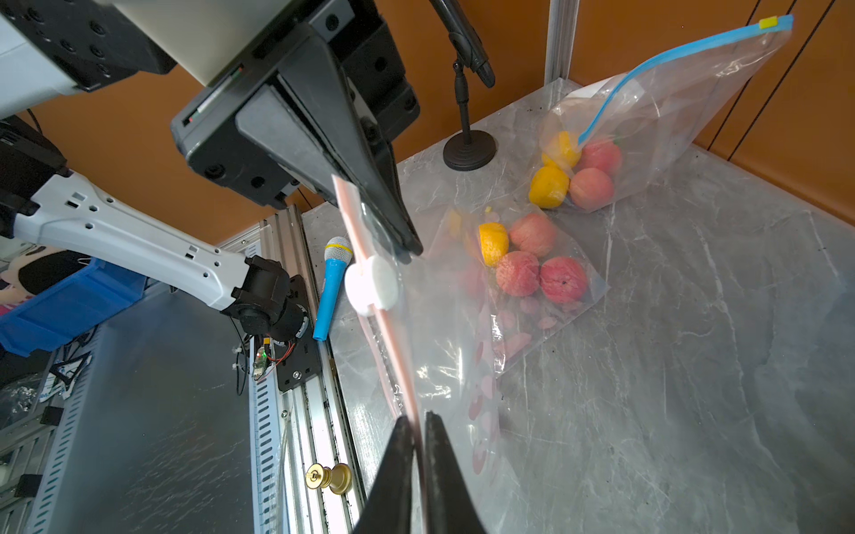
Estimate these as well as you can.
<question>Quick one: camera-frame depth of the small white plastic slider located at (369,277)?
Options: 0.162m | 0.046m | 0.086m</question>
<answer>0.086m</answer>
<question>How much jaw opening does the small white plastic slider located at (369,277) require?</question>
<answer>0.015m.</answer>
